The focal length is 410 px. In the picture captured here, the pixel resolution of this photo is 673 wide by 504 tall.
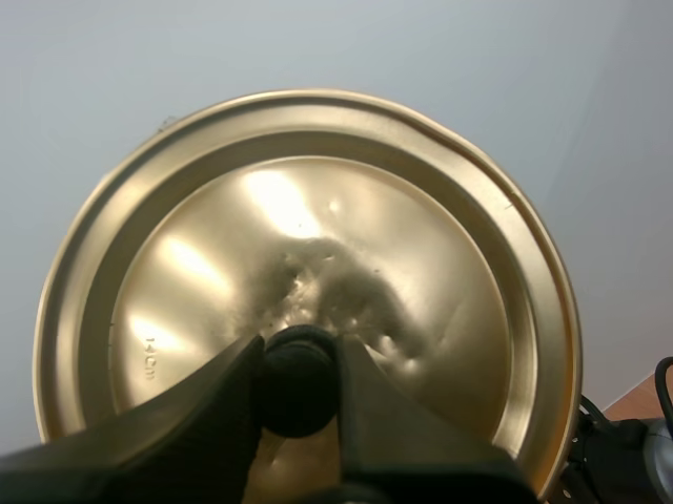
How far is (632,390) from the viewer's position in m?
0.577

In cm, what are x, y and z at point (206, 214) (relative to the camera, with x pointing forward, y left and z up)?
(13.9, 4.7, 1.2)

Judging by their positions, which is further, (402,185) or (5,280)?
(5,280)

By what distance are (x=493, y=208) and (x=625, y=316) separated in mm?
540

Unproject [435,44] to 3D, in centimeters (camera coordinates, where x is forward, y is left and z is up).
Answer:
(41.1, -9.3, 20.9)

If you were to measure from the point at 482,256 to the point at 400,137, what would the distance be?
0.159 ft

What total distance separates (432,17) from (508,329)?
37.5cm

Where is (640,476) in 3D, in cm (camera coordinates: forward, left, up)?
(24.1, -17.6, -13.4)

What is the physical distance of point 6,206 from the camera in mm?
384

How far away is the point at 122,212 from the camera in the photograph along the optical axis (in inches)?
5.24

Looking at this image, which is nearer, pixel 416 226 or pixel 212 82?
pixel 416 226

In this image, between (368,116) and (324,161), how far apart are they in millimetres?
21

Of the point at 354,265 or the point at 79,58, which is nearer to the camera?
the point at 354,265

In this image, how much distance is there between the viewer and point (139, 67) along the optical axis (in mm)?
375

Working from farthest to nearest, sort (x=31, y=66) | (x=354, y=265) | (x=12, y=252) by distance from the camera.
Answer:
(x=12, y=252) → (x=31, y=66) → (x=354, y=265)

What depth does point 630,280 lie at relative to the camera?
531 mm

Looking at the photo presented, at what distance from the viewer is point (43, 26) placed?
35.4 centimetres

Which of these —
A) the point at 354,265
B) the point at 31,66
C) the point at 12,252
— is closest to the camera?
the point at 354,265

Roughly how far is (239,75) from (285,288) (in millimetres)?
324

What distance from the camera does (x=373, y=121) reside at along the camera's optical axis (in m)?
0.130

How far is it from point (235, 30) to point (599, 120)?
16.06 inches

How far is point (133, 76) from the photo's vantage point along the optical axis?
37.6 centimetres

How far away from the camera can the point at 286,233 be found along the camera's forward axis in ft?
0.454
